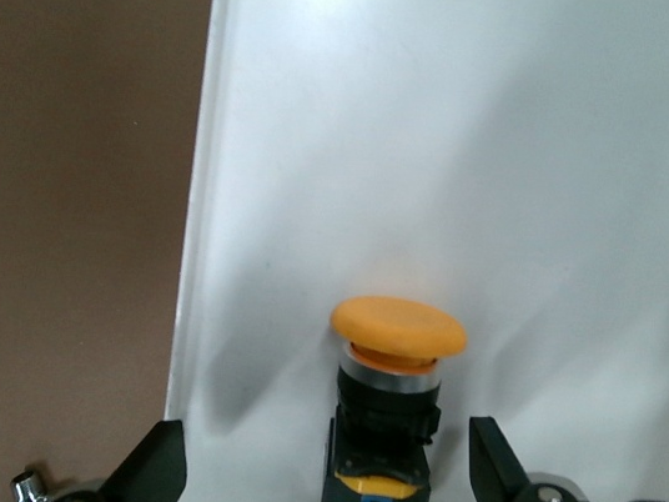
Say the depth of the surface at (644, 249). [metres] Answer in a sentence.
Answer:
It's about 0.173 m away.
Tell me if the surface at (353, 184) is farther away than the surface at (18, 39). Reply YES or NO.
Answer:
NO
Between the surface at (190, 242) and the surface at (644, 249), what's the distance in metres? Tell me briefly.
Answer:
roughly 0.166 m
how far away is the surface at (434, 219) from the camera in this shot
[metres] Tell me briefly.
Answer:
Maybe 0.174 m.
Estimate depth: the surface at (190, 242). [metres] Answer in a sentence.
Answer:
I'd say 0.171 m.
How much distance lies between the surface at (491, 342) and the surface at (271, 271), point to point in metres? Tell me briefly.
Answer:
About 0.087 m apart.
